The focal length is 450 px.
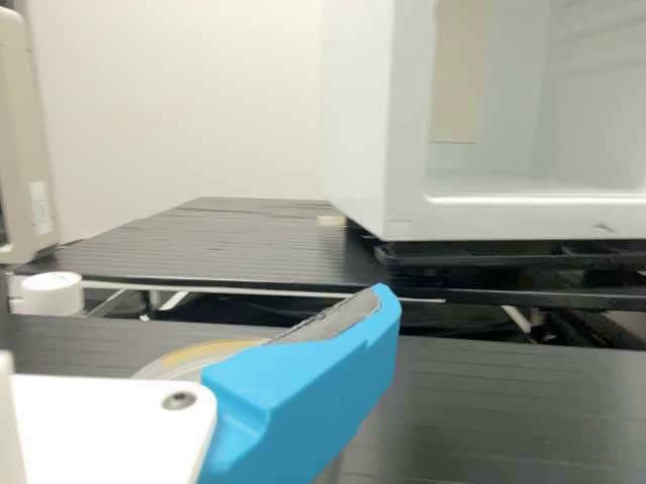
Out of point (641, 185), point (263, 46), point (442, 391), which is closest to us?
point (442, 391)

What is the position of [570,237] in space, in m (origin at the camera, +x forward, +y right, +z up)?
(0.388, 0.210, 0.003)

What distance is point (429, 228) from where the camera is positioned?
371 mm

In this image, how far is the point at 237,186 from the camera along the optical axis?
1036 millimetres

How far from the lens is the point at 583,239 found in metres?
0.397

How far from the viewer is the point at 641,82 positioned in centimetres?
48.0

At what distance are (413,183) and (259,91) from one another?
2.340 ft

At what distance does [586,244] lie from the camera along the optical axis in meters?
0.401

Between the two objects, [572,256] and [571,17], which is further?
[571,17]

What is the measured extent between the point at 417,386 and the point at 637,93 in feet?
1.436

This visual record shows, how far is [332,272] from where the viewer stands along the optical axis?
0.430 m

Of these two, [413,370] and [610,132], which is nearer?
[413,370]

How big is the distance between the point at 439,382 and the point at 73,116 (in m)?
1.048

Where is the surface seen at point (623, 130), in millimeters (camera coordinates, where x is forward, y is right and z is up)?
(505, 333, 123)

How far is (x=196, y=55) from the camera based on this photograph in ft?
3.203

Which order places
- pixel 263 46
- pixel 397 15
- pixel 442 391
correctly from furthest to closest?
pixel 263 46, pixel 397 15, pixel 442 391

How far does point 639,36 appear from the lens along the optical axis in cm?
48.0

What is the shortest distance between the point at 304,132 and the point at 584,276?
705 millimetres

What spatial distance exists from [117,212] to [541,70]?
0.910m

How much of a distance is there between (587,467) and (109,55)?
3.597 feet

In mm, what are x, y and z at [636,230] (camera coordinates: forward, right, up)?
(392, 269, 9)

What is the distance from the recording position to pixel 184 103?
3.284 ft

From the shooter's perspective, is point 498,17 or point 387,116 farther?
point 498,17
